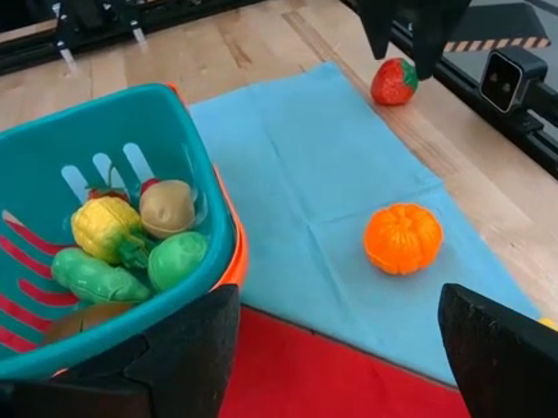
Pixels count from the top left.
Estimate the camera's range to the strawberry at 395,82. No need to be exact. 16 in
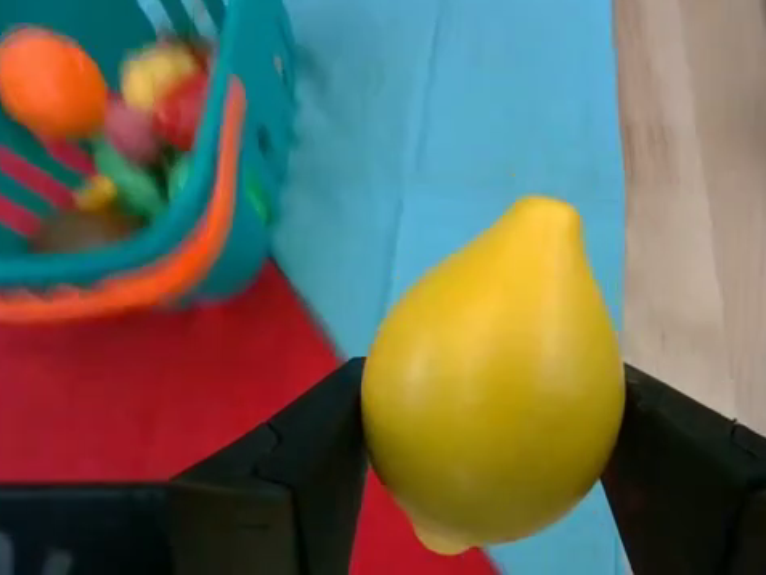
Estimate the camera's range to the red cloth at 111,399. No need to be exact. 10 in
